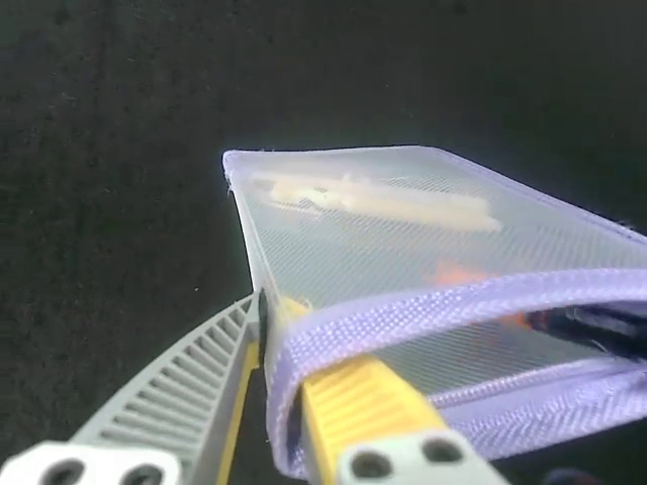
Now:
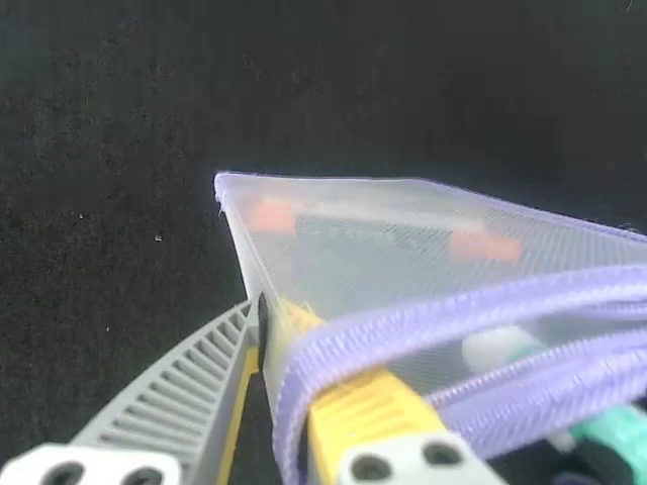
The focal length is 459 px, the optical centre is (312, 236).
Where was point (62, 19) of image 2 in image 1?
out of view
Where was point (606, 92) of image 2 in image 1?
out of view
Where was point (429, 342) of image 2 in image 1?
moved
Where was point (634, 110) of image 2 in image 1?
out of view
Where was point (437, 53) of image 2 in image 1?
[563, 48]
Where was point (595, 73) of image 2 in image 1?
out of view
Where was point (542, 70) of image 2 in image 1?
out of view
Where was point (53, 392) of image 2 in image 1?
[134, 333]
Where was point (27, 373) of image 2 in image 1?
[112, 311]
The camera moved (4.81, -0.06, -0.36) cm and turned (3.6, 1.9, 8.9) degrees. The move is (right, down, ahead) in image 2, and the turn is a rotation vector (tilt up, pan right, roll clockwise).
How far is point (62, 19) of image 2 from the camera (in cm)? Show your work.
Same point in image 1: out of view, so can't triangulate
Depth by eye ≈ 28.0 cm
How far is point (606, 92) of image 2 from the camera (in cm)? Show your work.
Same point in image 1: out of view, so can't triangulate
Depth by eye ≈ 33.0 cm
